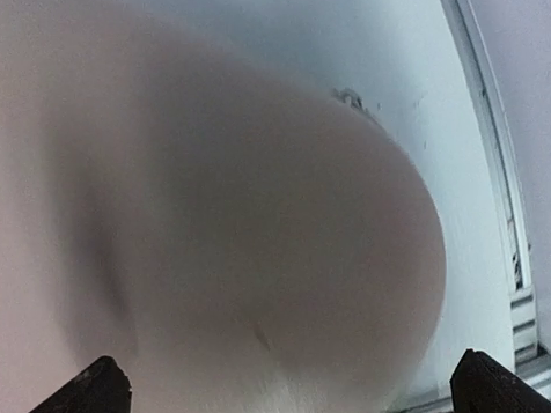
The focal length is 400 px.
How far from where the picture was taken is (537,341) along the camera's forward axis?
33.7cm

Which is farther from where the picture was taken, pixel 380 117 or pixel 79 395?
pixel 380 117

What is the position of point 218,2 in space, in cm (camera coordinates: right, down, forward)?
(-5.1, -17.7, 31.4)

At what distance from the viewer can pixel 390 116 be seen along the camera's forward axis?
311 mm

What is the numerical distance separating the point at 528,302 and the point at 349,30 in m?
0.31

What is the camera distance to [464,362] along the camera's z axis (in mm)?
96

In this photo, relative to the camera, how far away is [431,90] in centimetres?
30.4

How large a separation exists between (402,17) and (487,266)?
0.23 m

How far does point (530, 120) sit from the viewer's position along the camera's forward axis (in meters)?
0.28

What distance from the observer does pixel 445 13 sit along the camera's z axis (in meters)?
0.31

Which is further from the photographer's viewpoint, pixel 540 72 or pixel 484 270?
pixel 484 270

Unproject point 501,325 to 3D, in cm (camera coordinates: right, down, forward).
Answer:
(21.3, 11.7, 32.7)

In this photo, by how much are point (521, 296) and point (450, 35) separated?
0.26 meters

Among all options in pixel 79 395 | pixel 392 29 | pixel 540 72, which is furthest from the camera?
pixel 392 29

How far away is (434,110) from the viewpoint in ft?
1.00

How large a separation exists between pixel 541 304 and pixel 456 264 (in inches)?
4.57

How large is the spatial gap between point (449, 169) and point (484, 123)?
6.4 cm

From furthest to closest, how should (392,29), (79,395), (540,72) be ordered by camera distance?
(392,29) > (540,72) > (79,395)

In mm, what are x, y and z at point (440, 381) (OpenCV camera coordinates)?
(158, 172, 340)

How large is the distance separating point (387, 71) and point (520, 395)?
285 mm

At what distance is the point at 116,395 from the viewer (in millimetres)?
95

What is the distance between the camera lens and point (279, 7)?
30.9 centimetres
